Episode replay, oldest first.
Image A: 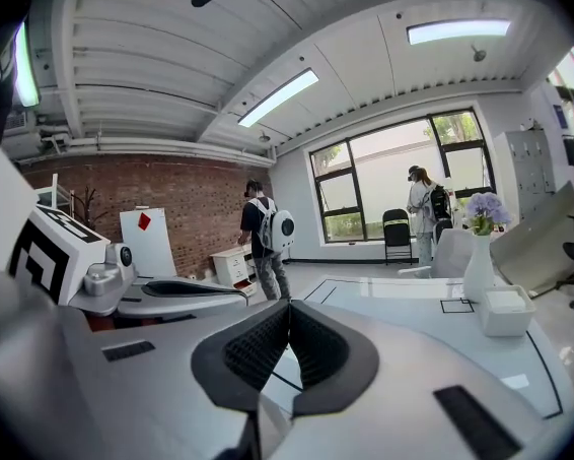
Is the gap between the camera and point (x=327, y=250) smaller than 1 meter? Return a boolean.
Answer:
False
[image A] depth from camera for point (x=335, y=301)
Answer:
About 0.53 meters from the camera.
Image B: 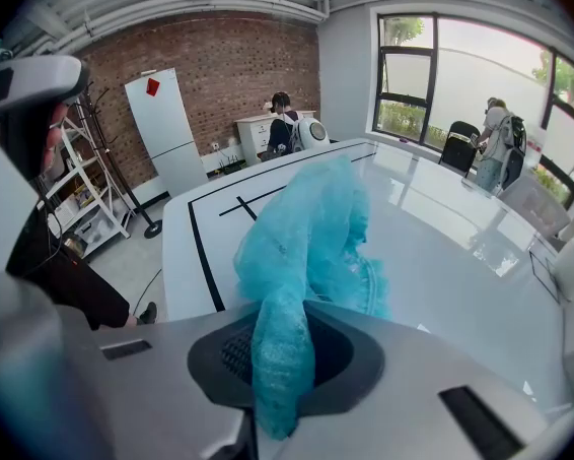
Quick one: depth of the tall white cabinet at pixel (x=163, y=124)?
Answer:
1.15 meters from the camera.
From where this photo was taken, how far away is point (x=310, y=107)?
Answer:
I'd say 2.59 meters.
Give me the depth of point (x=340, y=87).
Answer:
Roughly 2.10 meters from the viewpoint.
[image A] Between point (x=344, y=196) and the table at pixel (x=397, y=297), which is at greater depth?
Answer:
Point (x=344, y=196) sits farther back.
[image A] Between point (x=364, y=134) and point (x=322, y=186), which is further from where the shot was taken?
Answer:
My answer is point (x=322, y=186).
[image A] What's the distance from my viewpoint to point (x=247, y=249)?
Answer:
I'd estimate 2.59 meters.
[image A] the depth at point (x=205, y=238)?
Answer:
The depth is 2.53 meters.
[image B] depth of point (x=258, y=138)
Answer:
Somewhere near 1.93 meters.
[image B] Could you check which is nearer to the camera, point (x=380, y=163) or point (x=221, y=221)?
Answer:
point (x=221, y=221)
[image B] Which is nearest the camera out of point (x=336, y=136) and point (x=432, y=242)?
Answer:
Going with point (x=432, y=242).
